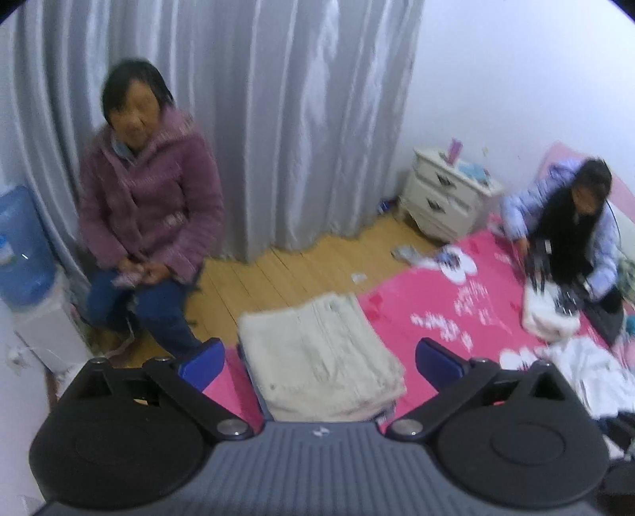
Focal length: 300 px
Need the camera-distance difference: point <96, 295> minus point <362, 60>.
Approx. -43.9 cm.

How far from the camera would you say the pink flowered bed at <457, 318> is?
Approx. 77.3 cm.

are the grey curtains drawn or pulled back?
The grey curtains are drawn shut.

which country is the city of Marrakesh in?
Marrakesh is in Morocco.

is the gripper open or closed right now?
Open, jaws wide apart

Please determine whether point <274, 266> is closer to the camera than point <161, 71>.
No.

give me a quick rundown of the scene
It's a bedroom with a wooden floor, a pink floral bed and a small white nightstand against the wall. One person in a purple coat sits on the left, and another with long dark hair is at the right, handling light-coloured cloth on the bed. Black gripper parts with blue tips fill the bottom of the view.

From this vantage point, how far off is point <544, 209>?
Approx. 91.6 cm.

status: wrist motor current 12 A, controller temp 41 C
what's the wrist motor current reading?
12 A

